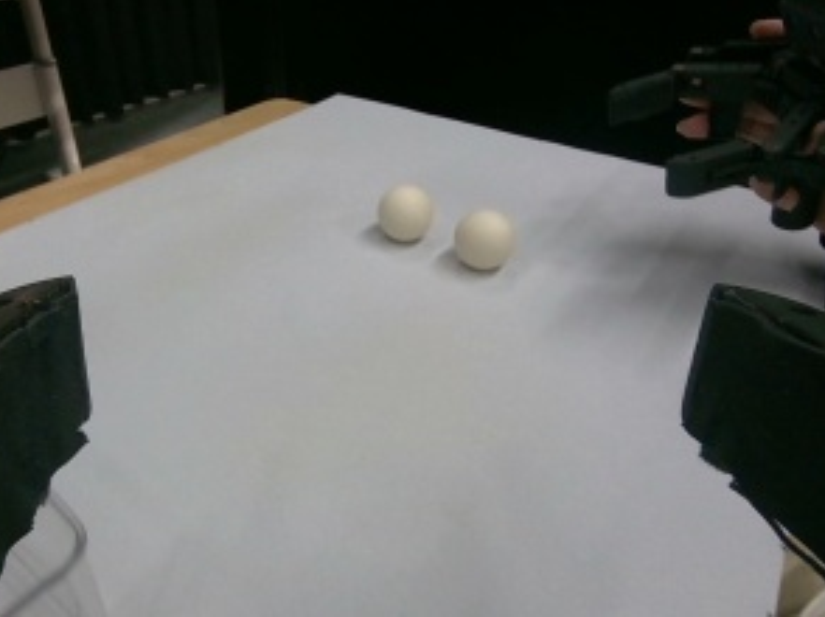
breadth of the balls: 1.6 in
the balls camera distance: 16.8 in
